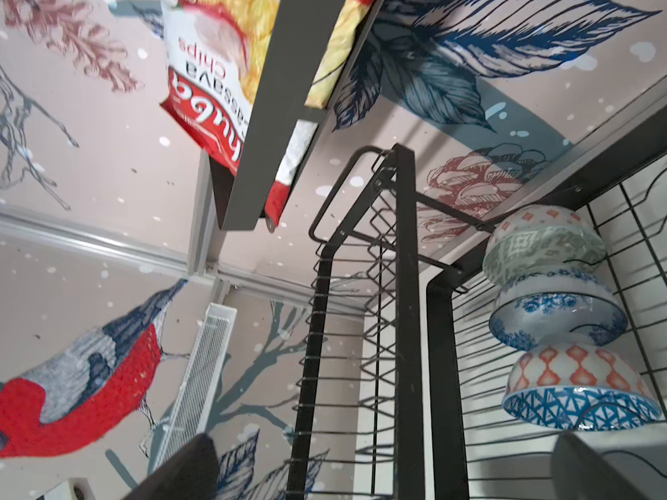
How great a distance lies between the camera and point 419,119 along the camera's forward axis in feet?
1.489

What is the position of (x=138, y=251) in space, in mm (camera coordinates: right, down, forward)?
(-401, 3, 790)

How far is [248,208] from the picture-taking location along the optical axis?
38.2 cm

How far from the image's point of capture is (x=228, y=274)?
835 mm

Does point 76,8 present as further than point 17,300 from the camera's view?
No

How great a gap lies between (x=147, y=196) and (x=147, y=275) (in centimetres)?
20.5

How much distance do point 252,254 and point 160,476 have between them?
727mm

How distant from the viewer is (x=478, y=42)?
36.1 cm

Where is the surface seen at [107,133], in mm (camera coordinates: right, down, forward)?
(-329, -161, 566)

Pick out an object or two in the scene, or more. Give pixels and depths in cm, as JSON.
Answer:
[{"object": "blue-white bowl", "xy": [557, 314], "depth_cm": 31.3}, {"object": "grey-green bowl", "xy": [544, 251], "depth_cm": 29.2}]

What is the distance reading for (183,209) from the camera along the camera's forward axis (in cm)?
68.8

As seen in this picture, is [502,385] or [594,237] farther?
[502,385]

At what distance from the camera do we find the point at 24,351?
68.0 centimetres

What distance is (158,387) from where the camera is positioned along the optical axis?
0.724m

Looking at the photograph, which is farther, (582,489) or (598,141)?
(598,141)

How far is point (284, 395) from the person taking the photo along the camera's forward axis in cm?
79.6

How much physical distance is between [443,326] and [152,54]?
1.653 feet

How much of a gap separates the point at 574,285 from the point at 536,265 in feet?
0.142
